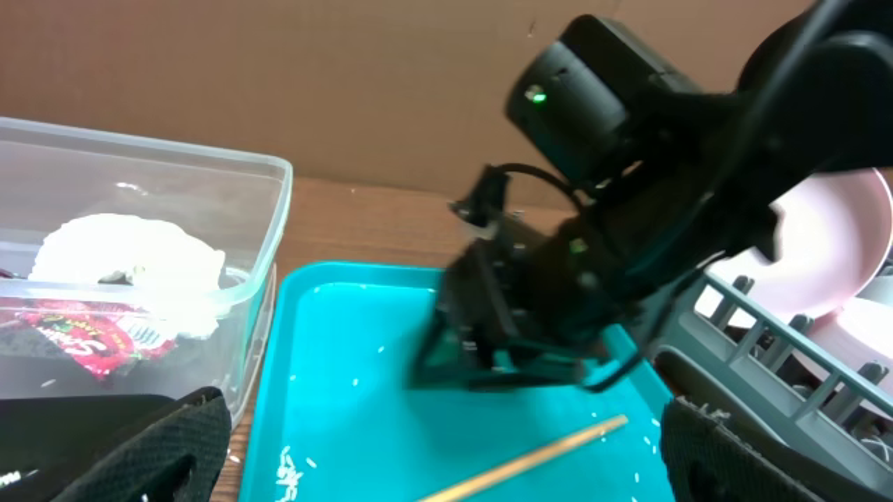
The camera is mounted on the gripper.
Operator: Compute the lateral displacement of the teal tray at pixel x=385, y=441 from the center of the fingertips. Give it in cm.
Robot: 3.8 cm left to line up with the teal tray at pixel x=385, y=441.
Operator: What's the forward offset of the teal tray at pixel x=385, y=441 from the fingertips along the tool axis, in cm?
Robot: It's 12.7 cm.
